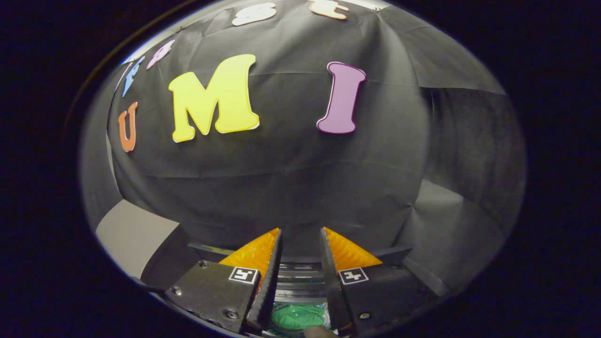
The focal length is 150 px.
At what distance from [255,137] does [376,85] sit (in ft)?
1.61

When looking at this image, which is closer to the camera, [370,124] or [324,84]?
[324,84]

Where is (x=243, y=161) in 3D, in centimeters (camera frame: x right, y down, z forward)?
(-21.4, -3.9, 50.1)

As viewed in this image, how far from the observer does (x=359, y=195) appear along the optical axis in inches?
24.31

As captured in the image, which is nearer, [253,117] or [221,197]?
[253,117]

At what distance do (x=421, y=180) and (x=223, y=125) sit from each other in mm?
754

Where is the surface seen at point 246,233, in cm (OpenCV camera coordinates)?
(-30.0, 37.1, 67.7)

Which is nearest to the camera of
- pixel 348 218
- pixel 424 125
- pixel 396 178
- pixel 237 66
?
pixel 237 66

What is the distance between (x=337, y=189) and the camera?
2.024ft

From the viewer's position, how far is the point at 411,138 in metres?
0.44

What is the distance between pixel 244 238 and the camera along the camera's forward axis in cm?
69.3

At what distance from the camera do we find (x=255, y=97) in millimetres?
402

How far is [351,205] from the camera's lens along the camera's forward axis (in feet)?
2.13

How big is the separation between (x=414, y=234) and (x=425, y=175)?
0.28 meters

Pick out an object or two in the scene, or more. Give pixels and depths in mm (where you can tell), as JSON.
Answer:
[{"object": "black cloth wall", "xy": [300, 178], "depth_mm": 568}, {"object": "flat grey panel", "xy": [136, 237]}, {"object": "green garment", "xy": [296, 317]}]

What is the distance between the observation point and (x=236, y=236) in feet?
2.24

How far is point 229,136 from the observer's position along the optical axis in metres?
0.45

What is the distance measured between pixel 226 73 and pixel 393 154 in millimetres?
672
